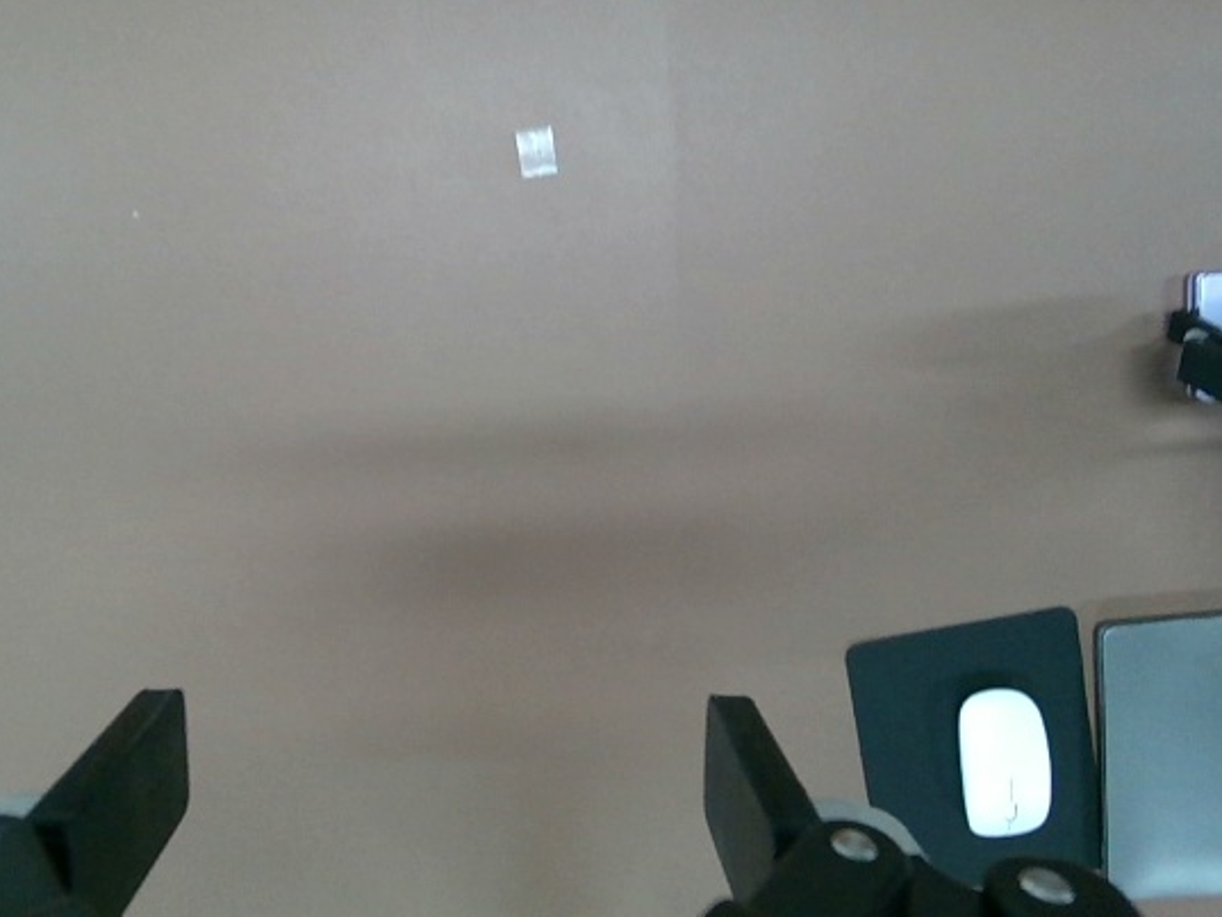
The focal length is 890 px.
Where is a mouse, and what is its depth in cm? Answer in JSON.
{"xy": [1004, 763], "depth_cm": 62.0}
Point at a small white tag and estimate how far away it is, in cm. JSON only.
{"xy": [535, 153], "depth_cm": 58.5}
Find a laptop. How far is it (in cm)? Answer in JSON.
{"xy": [1159, 733], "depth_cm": 61.9}
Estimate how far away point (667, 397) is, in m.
0.607
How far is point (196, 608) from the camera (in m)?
0.652
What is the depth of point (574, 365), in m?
0.607
